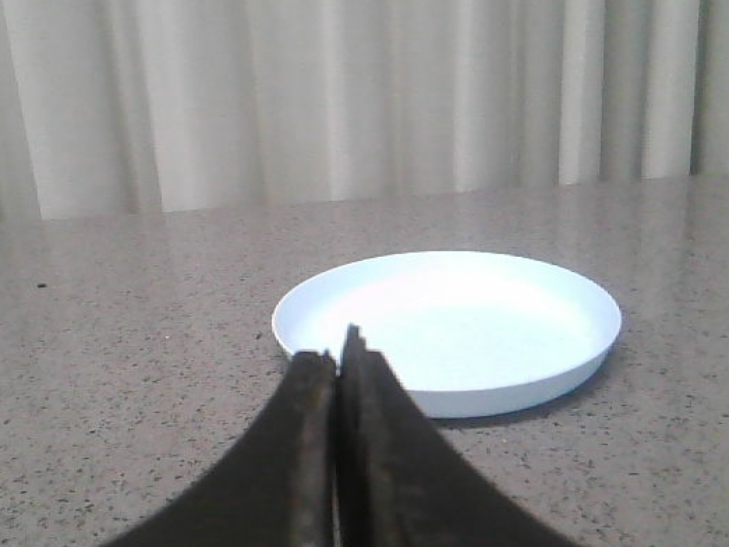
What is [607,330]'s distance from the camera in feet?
1.170

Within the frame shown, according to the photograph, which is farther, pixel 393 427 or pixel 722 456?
pixel 722 456

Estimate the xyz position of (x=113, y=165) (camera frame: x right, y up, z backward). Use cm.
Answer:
(-26.3, 11.3, -70.6)

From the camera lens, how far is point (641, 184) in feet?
2.291

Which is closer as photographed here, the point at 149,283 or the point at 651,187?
the point at 149,283

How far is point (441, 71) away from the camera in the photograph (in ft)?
2.229

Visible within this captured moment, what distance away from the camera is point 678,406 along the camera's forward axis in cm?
31.3

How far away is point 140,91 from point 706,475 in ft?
1.973

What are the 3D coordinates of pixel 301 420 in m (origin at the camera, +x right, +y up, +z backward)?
(-0.008, -0.019, -0.090)

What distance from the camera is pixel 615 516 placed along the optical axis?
0.250m

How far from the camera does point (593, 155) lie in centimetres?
71.2

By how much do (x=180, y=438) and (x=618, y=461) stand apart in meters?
0.186

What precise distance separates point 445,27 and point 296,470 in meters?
0.649

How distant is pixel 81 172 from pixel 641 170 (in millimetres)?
587

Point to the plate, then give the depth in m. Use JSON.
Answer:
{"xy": [452, 324], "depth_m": 0.408}

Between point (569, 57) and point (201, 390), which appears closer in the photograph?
point (201, 390)

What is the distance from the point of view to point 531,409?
319mm

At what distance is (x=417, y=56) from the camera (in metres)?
0.673
